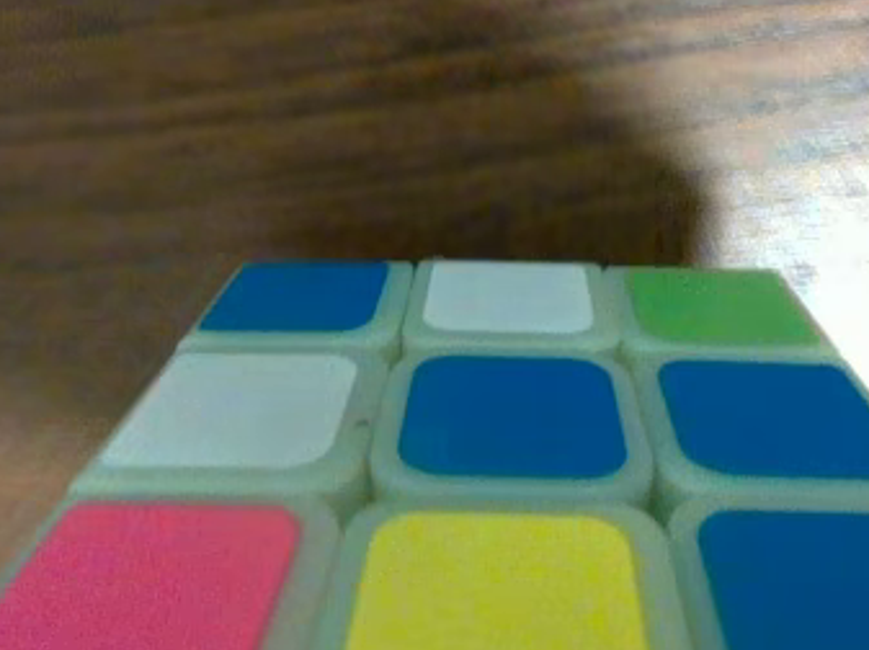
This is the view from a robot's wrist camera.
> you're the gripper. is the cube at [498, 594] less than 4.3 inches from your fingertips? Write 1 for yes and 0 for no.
1
